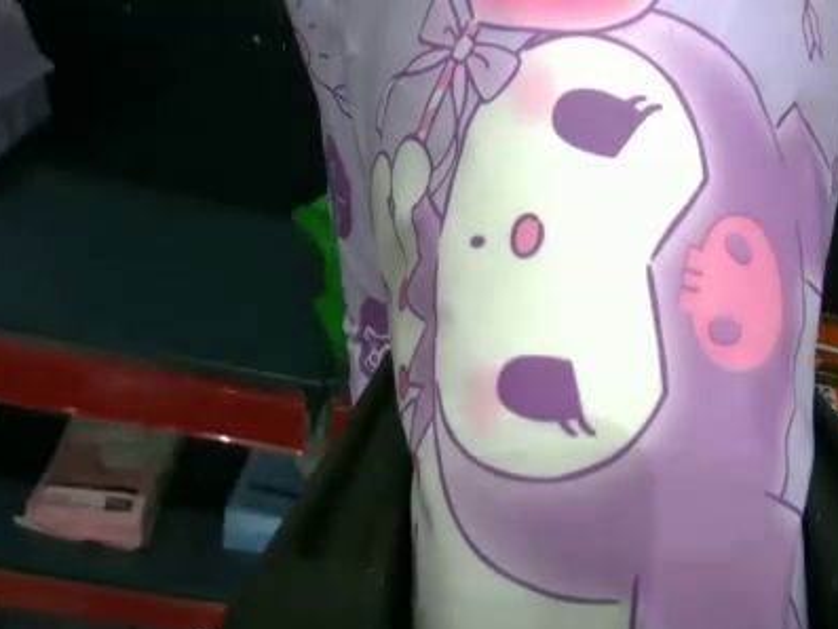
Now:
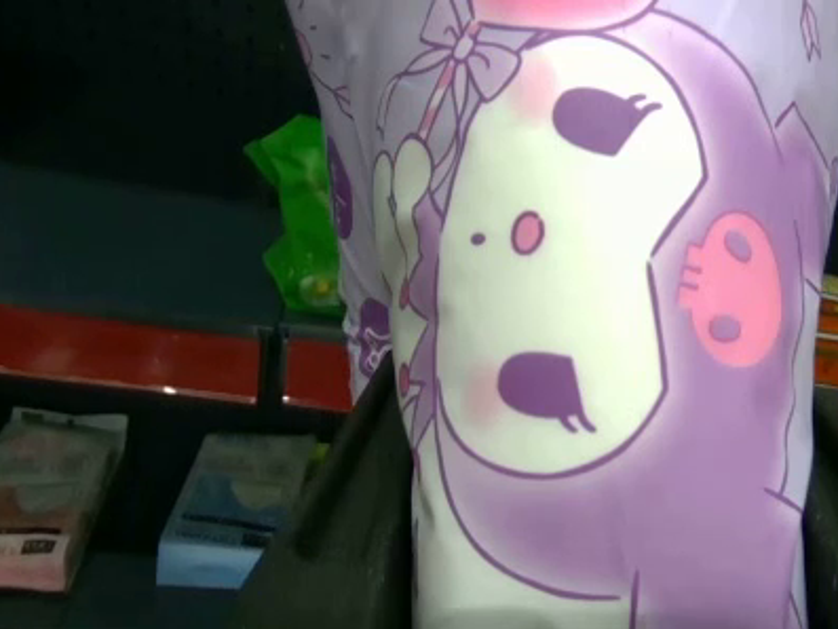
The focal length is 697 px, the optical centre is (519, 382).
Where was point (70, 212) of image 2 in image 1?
[131, 238]
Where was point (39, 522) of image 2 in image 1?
[120, 480]
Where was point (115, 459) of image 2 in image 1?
hidden
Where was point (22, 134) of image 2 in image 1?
[89, 138]
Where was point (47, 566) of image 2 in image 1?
[126, 524]
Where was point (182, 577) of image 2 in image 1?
[244, 542]
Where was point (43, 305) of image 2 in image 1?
[100, 356]
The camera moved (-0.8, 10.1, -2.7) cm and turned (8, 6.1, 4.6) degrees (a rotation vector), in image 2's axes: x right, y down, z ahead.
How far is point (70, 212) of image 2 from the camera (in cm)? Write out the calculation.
Same point in image 1: (131, 238)
Lens distortion: small
With the camera's turn undone = (131, 238) rotated by (-8, -6.1, -4.6) degrees = (28, 367)
Shift in y = 367 − 212 = 155 px
Pixels from centre = 367 − 382 = -15 px
Depth = (focal length × move down − pixels from centre × move ahead) / shift = (697 × 10.1 − (-15) × (-2.7)) / 155 = (7039.7 − 40.5) / 155 = 6999.2 / 155 = 45.2 cm
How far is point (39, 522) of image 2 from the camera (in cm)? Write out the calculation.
Same point in image 1: (120, 480)
Lens distortion: small
With the camera's turn undone = (120, 480) rotated by (-8, -6.1, -4.6) degrees = (13, 632)
Shift in y = 632 − 522 = 110 px
Pixels from centre = 632 − 382 = 250 px
Depth = (focal length × move down − pixels from centre × move ahead) / shift = (697 × 10.1 − 250 × (-2.7)) / 110 = (7039.7 − (-675)) / 110 = 7714.7 / 110 = 70.1 cm
